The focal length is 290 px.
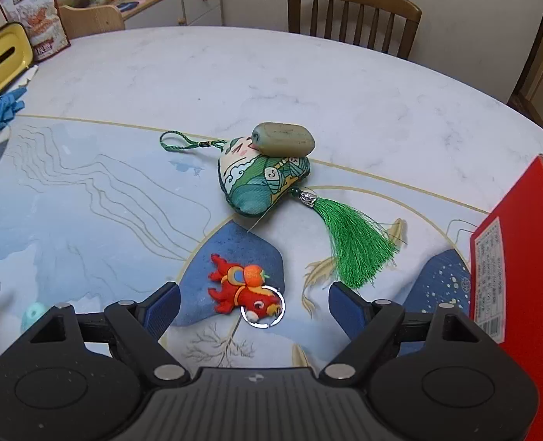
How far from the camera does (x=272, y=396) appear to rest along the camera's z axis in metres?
0.05

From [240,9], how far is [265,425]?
4.100ft

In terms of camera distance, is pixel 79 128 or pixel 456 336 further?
pixel 79 128

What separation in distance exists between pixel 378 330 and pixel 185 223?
17.7 cm

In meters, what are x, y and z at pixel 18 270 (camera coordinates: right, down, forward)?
(-0.230, 0.047, 0.188)

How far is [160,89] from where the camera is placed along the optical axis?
0.33 metres

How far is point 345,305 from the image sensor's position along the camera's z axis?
0.12m

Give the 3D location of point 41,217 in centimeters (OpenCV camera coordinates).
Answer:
(-22.5, -0.2, 22.0)

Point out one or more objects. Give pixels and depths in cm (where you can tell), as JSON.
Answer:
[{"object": "red fish keychain", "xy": [244, 292], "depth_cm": 18.1}, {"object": "printed bag", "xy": [37, 13]}, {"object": "olive stone", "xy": [283, 139], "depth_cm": 20.2}, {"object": "green-and-white sachet", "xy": [258, 180], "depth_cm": 19.8}, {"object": "red box", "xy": [522, 269]}, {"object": "green tassel", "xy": [355, 242], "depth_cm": 21.4}]

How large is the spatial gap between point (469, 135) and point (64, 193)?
1.547 ft

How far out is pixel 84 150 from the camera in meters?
0.27

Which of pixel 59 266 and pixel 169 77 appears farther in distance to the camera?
pixel 169 77

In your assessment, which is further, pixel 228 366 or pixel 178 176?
pixel 178 176

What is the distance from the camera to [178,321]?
18.0 centimetres

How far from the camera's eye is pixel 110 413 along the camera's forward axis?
3.9 centimetres

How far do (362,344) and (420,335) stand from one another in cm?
3.4

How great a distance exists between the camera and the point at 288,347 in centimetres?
17.3

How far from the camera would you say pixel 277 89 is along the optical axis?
1.067ft
